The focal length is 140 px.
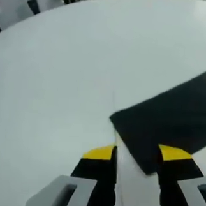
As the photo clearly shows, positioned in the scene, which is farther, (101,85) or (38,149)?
(101,85)

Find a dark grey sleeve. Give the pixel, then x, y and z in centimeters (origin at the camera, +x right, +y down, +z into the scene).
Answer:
(194, 108), at (11.9, 1.0, 14.9)

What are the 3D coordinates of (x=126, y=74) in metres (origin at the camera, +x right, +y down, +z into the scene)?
(0.037, -0.046, 0.212)

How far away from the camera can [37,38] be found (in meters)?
0.415

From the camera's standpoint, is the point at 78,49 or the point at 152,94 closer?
the point at 152,94

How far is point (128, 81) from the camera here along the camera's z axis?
203 mm

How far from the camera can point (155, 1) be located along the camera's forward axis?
0.521 m

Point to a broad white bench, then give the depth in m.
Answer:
[53,67], 0.269 m

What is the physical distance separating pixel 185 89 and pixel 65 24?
1.542 ft

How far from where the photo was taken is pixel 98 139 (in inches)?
6.21

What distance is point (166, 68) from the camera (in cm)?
20.5

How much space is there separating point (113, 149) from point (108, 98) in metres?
0.096

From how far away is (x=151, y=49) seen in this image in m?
0.245

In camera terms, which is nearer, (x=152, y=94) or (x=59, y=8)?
(x=152, y=94)

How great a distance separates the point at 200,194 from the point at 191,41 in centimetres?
32.5

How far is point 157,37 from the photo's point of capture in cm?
27.2

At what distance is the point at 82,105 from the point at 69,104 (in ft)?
0.071

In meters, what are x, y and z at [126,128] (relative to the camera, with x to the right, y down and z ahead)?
(0.026, 0.030, 0.157)

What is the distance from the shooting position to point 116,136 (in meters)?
0.155
